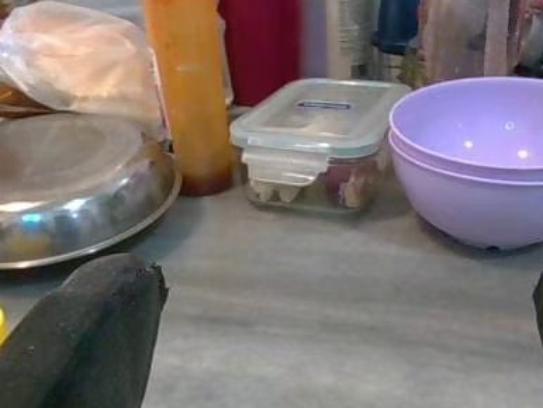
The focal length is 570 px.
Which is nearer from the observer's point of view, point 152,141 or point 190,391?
point 190,391

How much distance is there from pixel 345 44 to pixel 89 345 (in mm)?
565

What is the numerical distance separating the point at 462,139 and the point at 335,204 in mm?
97

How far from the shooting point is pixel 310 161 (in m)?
0.393

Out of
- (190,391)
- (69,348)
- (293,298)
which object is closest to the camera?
(69,348)

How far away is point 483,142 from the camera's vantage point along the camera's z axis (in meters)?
0.386

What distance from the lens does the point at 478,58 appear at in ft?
1.442

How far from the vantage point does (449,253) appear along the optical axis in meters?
0.351

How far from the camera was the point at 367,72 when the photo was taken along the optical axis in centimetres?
60.1

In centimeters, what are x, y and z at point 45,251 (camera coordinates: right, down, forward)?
(-13.8, 2.9, 35.2)

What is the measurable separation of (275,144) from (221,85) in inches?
3.29

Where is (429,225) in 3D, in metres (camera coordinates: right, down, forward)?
(0.107, 0.015, 0.382)

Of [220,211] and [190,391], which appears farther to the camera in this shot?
[220,211]

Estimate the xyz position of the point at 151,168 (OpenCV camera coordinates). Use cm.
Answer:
(-8.4, -2.5, 40.5)

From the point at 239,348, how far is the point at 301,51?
43.0 centimetres

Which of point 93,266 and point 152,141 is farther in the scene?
point 152,141

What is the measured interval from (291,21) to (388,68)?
0.120 meters

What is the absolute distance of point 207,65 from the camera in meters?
0.427

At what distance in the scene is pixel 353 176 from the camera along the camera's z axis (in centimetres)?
39.3

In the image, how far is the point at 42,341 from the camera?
6.7cm

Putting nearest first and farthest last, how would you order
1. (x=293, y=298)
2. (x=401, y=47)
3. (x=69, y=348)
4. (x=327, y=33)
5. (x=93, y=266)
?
(x=69, y=348), (x=93, y=266), (x=293, y=298), (x=401, y=47), (x=327, y=33)

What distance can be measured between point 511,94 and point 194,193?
24.1 cm

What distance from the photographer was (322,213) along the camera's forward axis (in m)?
0.411
